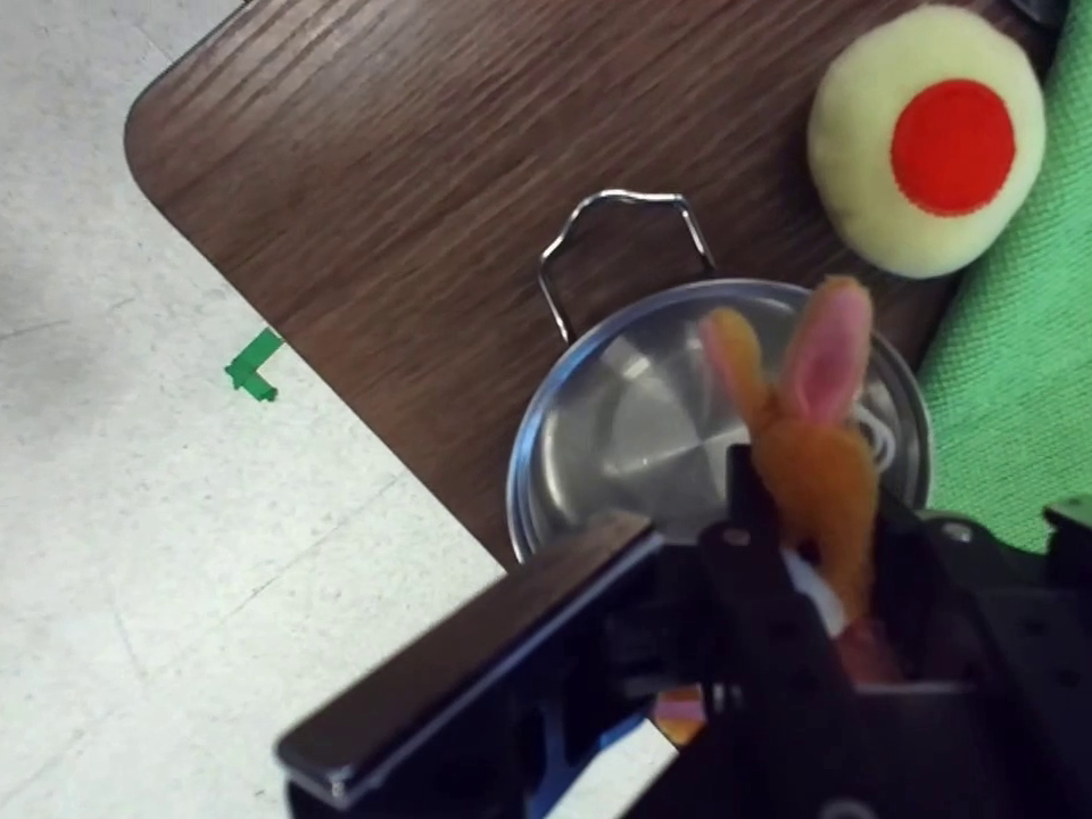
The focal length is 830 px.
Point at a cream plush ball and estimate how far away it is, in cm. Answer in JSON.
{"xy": [926, 142], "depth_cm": 16.6}
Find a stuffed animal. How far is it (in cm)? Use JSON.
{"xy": [820, 484], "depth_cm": 14.7}
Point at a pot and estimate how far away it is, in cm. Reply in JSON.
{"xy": [615, 456], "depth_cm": 21.0}
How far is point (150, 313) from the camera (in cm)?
87.2
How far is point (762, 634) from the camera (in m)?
0.096
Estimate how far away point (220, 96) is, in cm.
18.2
